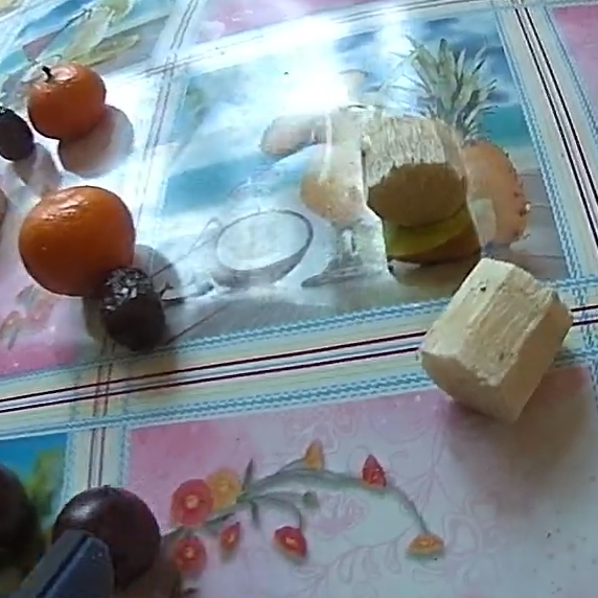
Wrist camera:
Where should a robot be, left or right of the orange at (75, 235), to pull it away from the side edge of the picture it's nearest?
[A] right [B] left
-> A
Which side edge of the image does the orange at (75, 235) fail to be nearer to than the pale fruit chunk at (500, 330), left or right?
[A] right [B] left
-> A
After turning the picture upside down, would the pale fruit chunk at (500, 330) end up nearer the top edge than the orange at (75, 235)?
[A] yes [B] no
-> A
